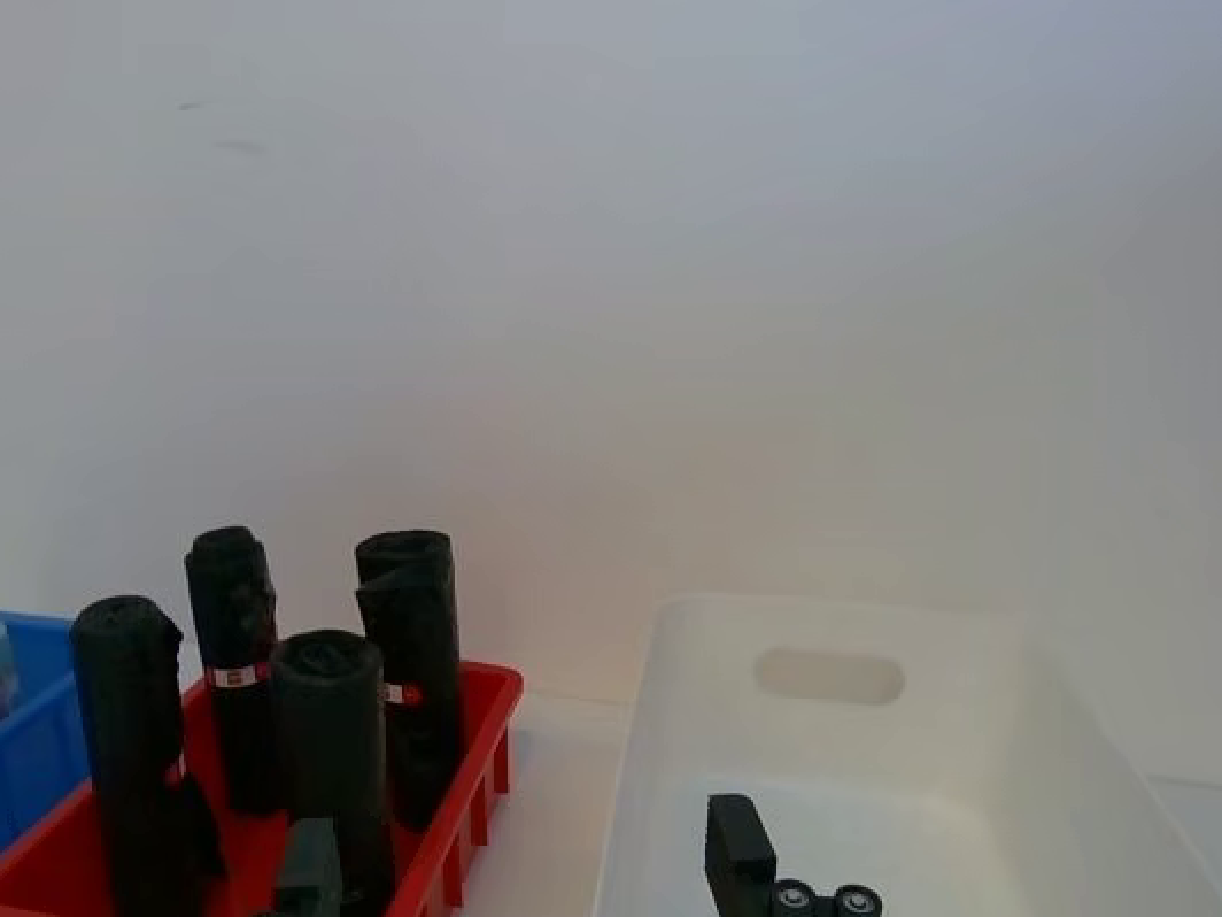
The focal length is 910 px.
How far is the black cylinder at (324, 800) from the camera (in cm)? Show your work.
Actual span ≈ 3.6 cm
Opposite edges: (291, 803), (385, 797)
Span in the image = √((385 - 291)² + (803 - 797)²) = 94 px
Distance = focal length × actual span / span in the image = 910 × 3.6 / 94 = 34.9 cm
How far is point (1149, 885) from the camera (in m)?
0.320
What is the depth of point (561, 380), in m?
0.543
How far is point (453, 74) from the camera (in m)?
0.497
